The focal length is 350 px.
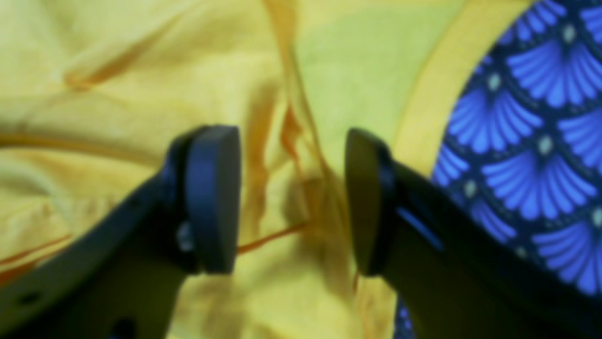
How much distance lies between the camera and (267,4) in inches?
5.76

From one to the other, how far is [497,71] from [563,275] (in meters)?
0.074

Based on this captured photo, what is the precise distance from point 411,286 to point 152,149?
120 millimetres

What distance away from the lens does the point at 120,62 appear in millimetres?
158

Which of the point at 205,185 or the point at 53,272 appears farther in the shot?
the point at 205,185

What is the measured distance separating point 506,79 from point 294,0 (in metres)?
0.086

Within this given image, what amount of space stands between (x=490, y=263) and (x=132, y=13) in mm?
170

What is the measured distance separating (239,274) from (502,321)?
0.105 metres

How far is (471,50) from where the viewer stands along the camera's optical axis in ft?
0.428

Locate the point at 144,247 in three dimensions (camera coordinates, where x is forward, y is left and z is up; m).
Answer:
(0.075, 0.034, -0.017)

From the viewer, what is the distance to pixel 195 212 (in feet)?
0.269

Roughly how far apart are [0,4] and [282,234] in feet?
0.604

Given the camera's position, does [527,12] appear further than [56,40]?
No

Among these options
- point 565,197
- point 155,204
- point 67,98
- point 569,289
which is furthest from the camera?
point 67,98

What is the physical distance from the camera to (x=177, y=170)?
0.082 meters

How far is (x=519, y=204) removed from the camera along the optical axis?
0.125 m

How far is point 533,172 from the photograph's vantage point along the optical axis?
0.124m

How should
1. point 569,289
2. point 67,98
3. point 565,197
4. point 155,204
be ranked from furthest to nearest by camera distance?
point 67,98
point 565,197
point 155,204
point 569,289

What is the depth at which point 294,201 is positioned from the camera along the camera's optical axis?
0.141 meters

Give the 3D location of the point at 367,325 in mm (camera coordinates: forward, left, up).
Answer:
(135, -25, -60)

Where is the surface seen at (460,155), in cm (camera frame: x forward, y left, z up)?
(13.0, -5.8, 0.5)

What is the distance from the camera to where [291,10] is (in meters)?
0.144

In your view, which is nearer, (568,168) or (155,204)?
(155,204)
